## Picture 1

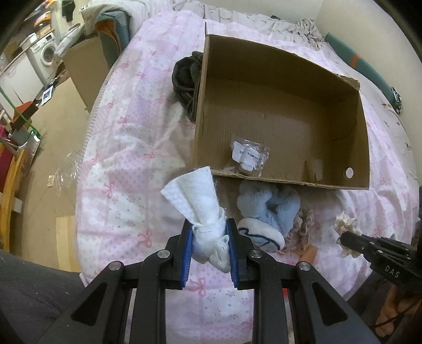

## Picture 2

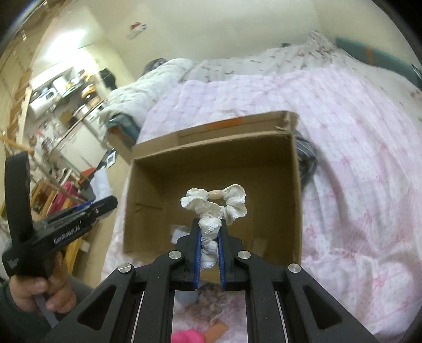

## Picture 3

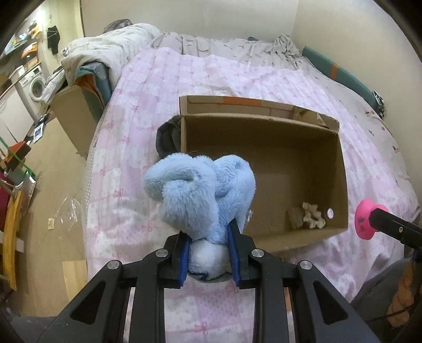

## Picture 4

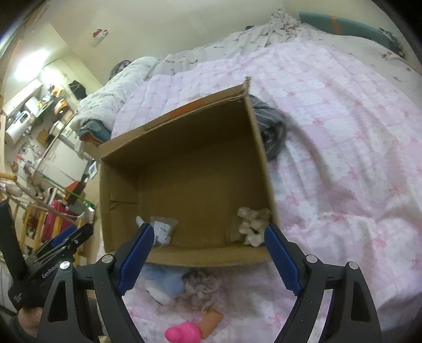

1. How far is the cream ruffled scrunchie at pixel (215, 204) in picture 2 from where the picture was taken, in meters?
0.122 m.
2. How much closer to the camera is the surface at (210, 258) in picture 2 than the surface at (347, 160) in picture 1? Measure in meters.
0.114 m.
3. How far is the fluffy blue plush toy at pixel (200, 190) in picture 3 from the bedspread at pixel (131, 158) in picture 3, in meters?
0.294 m.
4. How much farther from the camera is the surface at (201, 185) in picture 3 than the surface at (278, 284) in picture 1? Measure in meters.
0.030 m.
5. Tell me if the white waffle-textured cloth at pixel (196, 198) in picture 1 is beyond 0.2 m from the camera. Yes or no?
No.
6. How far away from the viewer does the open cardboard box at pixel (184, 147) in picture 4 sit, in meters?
0.287 m.
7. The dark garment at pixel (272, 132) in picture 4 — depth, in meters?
0.265 m.
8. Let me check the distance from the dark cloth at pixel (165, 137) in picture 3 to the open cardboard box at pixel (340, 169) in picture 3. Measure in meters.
0.349 m.
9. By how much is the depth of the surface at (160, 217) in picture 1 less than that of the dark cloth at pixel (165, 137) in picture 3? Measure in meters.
0.120 m.
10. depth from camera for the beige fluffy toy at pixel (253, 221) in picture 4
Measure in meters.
0.212 m.
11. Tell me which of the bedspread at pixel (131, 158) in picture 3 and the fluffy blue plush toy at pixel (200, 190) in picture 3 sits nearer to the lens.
The fluffy blue plush toy.
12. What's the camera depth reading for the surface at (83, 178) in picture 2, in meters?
1.361 m.
